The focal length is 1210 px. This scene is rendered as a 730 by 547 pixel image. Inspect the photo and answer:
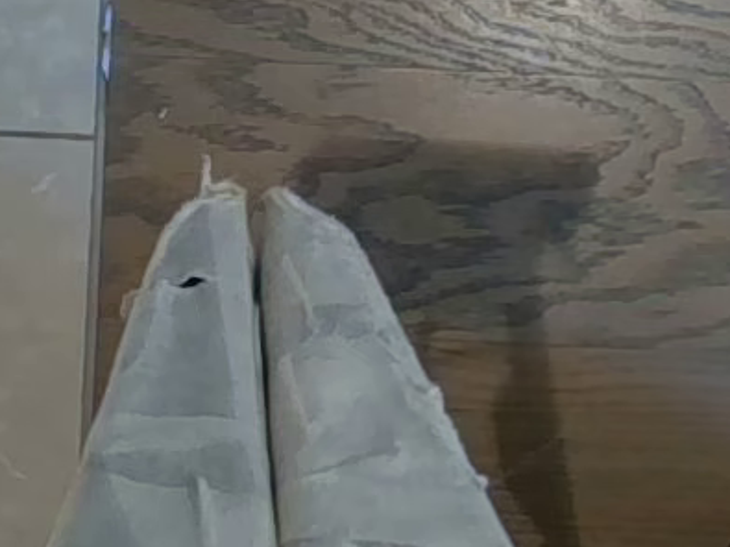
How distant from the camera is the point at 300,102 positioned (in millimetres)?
565

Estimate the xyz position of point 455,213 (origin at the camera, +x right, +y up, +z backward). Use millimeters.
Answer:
(43, 29, -581)

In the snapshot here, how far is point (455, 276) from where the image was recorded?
1.914ft

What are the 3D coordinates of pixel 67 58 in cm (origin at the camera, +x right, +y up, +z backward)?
(-13.8, 10.2, -54.5)

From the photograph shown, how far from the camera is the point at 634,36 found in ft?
1.922

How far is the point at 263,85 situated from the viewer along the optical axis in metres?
0.562

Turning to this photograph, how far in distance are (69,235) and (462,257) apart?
7.39 inches

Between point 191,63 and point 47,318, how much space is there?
0.457 ft

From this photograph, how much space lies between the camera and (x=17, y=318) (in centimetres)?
55.1

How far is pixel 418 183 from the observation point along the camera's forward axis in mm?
577

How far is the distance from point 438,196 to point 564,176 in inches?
2.35

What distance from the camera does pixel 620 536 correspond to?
0.607 metres

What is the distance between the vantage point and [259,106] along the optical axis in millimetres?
562

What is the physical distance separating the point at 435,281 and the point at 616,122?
112mm

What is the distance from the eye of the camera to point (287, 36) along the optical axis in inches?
22.11

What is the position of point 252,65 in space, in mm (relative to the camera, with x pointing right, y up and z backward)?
(-52, 98, -560)
